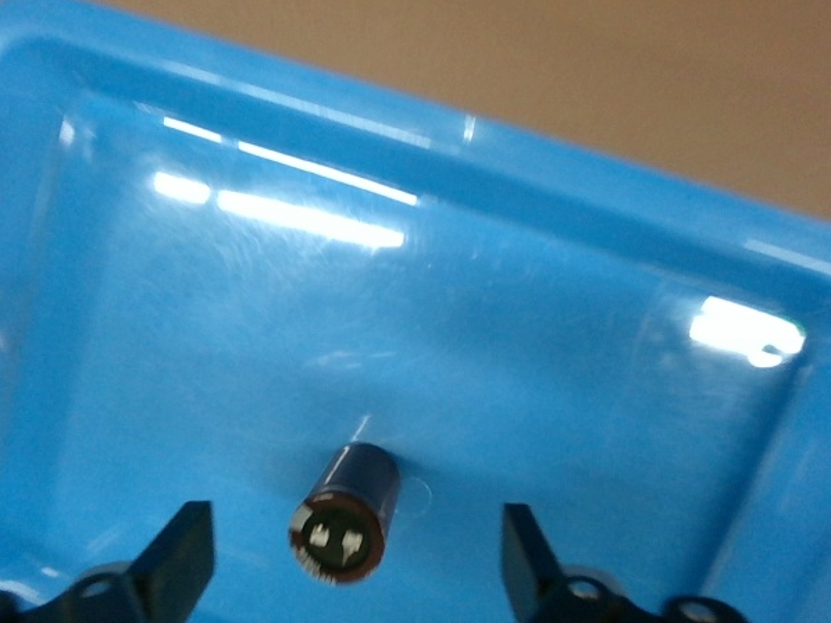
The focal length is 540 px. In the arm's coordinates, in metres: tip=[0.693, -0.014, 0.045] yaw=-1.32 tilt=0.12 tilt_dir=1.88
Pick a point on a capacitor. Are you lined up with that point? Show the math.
Capacitor: pixel (345, 511)
Where the gripper would land: (356, 537)
Error right in the picture ≈ -0.003 m
Error up in the picture ≈ 0.010 m
Picture right, in the arm's axes = (cos(yaw), sin(yaw)) = (cos(-1.32), sin(-1.32)) = (0.248, -0.969)
Picture up, in the arm's axes = (-sin(yaw), cos(yaw)) = (0.969, 0.248)
Move = error right × picture right + error up × picture up = -0.003 × (0.248, -0.969) + 0.010 × (0.969, 0.248) = (0.009, 0.005) m
New position = tip + move = (0.693, -0.014) + (0.009, 0.005) = (0.702, -0.009) m
Distance to move = √(0.009² + 0.005²) = 0.010 m
Lined up (within 0.02 m)? 0.010 < 0.02, so yes
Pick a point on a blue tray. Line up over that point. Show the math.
Blue tray: pixel (220, 342)
Where the gripper would land: (356, 537)
Error right in the picture ≈ -0.060 m
Error up in the picture ≈ 0.056 m
Picture right, in the arm's axes = (cos(yaw), sin(yaw)) = (cos(-1.32), sin(-1.32)) = (0.248, -0.969)
Picture up, in the arm's axes = (-sin(yaw), cos(yaw)) = (0.969, 0.248)
Move = error right × picture right + error up × picture up = -0.060 × (0.248, -0.969) + 0.056 × (0.969, 0.248) = (0.039, 0.072) m
New position = tip + move = (0.693, -0.014) + (0.039, 0.072) = (0.732, 0.058) m
Distance to move = √(0.039² + 0.072²) = 0.082 m
Already lined up (within 0.02 m)? 0.082 ≥ 0.02, so no
